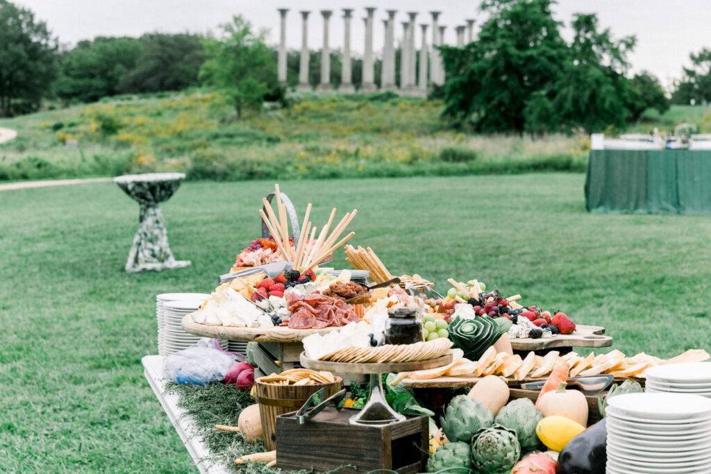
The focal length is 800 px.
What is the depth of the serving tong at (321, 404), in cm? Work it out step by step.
Endpoints: (295, 414), (346, 392)
True span ≈ 17.2 cm
Apparent span = sqrt((346 - 295)^2 + (414 - 392)^2) = 56 px
Depth = focal length * true span / apparent span = 800 * 17.2 / 56 = 245.7 cm
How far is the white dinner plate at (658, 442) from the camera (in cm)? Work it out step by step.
Endpoints: (606, 442), (710, 443)
True span ≈ 26.5 cm
Apparent span = sqrt((710 - 606)^2 + (443 - 442)^2) = 104 px
Depth = focal length * true span / apparent span = 800 * 26.5 / 104 = 203.8 cm
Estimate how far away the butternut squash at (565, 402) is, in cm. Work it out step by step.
Endpoints: (537, 398), (588, 412)
True span ≈ 16.7 cm
Apparent span = sqrt((588 - 537)^2 + (412 - 398)^2) = 53 px
Depth = focal length * true span / apparent span = 800 * 16.7 / 53 = 252.1 cm
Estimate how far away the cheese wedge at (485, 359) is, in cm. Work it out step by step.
Endpoints: (495, 349), (474, 374)
True span ≈ 11.8 cm
Apparent span = sqrt((495 - 474)^2 + (374 - 349)^2) = 33 px
Depth = focal length * true span / apparent span = 800 * 11.8 / 33 = 286.1 cm
